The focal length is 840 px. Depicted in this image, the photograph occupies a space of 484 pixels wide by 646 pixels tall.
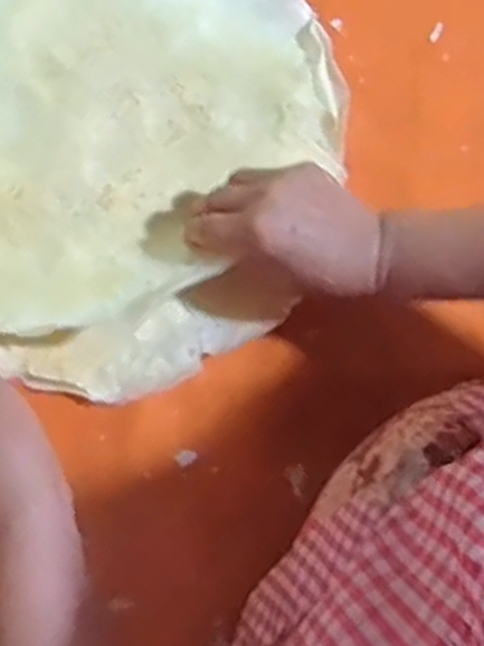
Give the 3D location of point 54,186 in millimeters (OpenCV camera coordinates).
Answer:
(-138, -100, 606)

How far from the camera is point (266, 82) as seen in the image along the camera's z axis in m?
0.64

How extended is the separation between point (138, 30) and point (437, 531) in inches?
17.76

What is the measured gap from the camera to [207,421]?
59.3 centimetres

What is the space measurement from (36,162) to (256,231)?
18.8 centimetres

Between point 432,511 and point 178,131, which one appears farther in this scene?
point 178,131

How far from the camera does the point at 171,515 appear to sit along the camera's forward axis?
0.58m

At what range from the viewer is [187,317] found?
59.4 centimetres

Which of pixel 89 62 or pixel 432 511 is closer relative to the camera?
pixel 432 511

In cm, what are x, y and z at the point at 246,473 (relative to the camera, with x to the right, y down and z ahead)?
(0.0, 9.5, 59.3)

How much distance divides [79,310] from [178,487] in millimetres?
133

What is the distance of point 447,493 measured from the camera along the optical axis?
0.34 m

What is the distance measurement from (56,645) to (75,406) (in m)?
0.19

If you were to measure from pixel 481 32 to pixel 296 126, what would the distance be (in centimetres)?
19.8

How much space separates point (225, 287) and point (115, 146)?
0.442 feet

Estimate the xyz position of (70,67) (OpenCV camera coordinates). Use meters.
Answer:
(-0.132, -0.198, 0.627)

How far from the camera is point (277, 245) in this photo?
529mm

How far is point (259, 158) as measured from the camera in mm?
631

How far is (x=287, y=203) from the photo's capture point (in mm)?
531

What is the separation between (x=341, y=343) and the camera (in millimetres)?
609
